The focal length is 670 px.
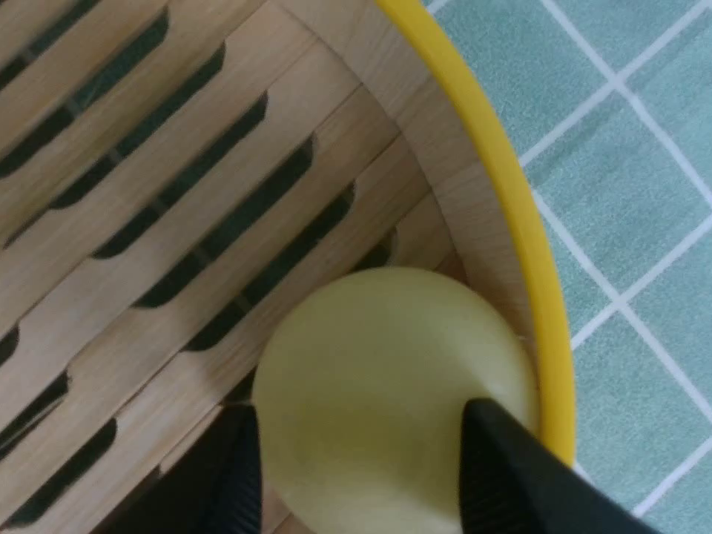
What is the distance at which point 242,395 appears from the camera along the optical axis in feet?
0.486

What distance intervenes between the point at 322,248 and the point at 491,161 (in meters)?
0.046

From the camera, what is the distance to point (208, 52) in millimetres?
153

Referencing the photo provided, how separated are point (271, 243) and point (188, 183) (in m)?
0.023

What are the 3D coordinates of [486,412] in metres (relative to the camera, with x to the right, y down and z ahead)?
(0.021, 0.023, 0.109)

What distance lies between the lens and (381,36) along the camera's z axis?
135mm

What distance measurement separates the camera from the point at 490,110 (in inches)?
4.88

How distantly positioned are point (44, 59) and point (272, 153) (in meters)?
0.053

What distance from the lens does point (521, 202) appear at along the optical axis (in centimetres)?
12.3

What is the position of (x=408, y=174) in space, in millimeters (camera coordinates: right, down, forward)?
(12, -21, 157)

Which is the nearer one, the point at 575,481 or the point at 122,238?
the point at 575,481

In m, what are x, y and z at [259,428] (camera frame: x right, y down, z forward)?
(-0.018, 0.029, 0.122)

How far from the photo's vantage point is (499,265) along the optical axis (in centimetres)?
13.4

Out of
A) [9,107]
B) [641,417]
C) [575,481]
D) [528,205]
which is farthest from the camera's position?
[641,417]

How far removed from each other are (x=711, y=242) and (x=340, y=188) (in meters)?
0.119

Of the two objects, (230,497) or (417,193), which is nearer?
(230,497)

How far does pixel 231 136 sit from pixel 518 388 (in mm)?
83

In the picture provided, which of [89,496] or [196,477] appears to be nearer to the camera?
[196,477]

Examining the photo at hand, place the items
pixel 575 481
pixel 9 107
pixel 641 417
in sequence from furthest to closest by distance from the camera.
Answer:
pixel 641 417 → pixel 9 107 → pixel 575 481

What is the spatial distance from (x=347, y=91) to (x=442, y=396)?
76mm

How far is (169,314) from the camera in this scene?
147 millimetres

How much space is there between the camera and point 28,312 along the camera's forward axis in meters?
0.141

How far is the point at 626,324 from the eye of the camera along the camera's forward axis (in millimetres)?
196
